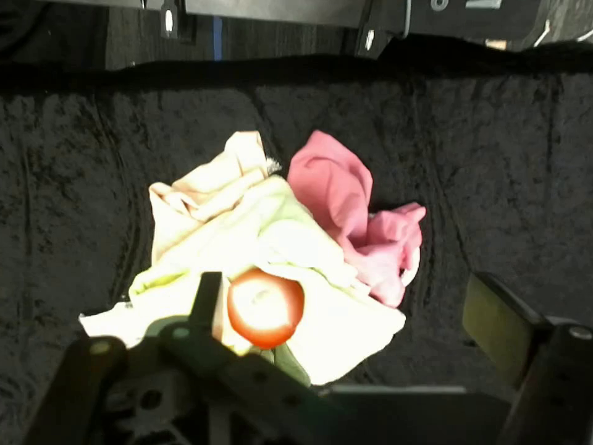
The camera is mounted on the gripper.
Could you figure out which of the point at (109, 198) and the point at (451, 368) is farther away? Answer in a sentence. Of the two, the point at (109, 198) and the point at (451, 368), the farther is the point at (451, 368).
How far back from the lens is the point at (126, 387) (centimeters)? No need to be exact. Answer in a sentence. The distance between the lens and the point at (126, 387) is 10cm.
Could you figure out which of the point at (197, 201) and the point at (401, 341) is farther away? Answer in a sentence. Checking the point at (197, 201) against the point at (401, 341), the farther from the camera turns out to be the point at (401, 341).
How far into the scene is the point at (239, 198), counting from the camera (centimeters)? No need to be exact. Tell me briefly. The point at (239, 198) sits 50cm from the camera.
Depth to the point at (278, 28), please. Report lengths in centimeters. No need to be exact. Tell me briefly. The point at (278, 28) lies at roughly 58cm from the camera.
